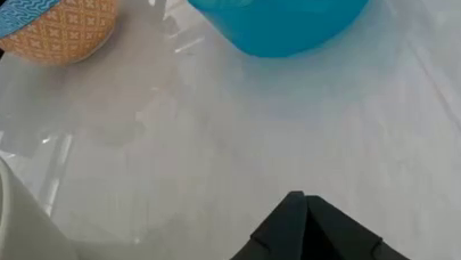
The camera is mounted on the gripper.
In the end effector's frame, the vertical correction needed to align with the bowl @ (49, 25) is 0.043 m up.
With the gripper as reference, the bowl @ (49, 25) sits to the left.
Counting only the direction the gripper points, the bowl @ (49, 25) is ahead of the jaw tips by 0.208 m.
